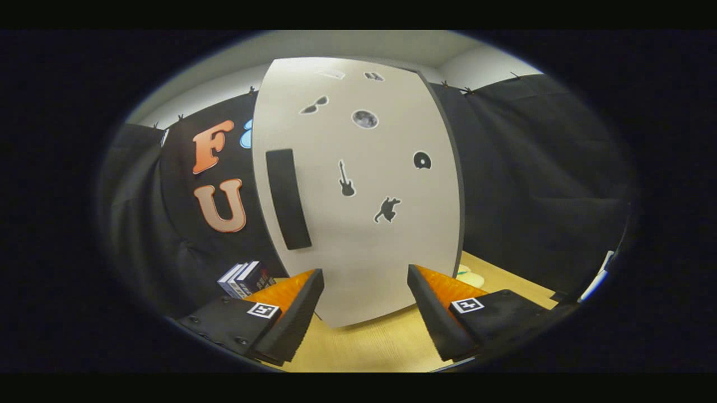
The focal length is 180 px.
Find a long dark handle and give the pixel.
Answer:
[288,198]

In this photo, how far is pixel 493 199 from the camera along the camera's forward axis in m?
0.944

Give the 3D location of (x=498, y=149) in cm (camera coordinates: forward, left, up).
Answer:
(84.9, -84.6, 42.0)

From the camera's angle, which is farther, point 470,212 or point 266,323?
point 470,212

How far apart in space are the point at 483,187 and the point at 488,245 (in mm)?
438

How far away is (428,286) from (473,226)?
1.064 meters

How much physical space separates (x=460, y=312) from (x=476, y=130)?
1242mm

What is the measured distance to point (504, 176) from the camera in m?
0.862

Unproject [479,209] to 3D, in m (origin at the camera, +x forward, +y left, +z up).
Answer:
(0.952, -0.707, -0.006)

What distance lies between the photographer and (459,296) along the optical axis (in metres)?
0.087

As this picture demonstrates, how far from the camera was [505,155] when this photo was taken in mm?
824

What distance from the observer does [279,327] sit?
0.208 ft

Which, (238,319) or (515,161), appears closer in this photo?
(238,319)

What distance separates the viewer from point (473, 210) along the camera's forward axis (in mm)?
952

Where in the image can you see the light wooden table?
(364, 347)

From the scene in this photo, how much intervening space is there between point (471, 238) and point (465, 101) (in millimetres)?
1024

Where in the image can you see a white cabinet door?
[358, 190]

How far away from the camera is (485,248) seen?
99.1 centimetres

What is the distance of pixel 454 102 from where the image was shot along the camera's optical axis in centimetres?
84.7
